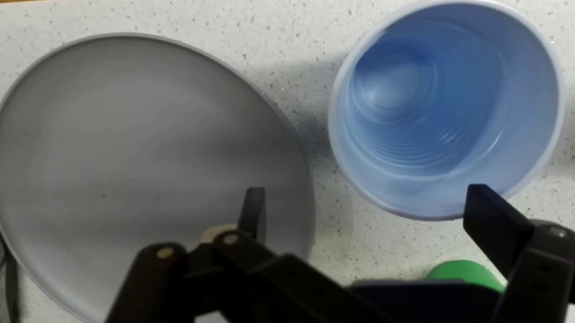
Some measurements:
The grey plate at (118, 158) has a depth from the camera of 300 mm.
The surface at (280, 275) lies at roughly 91 mm from the camera.
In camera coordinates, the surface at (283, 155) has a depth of 283 mm.
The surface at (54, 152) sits 300 mm from the camera.
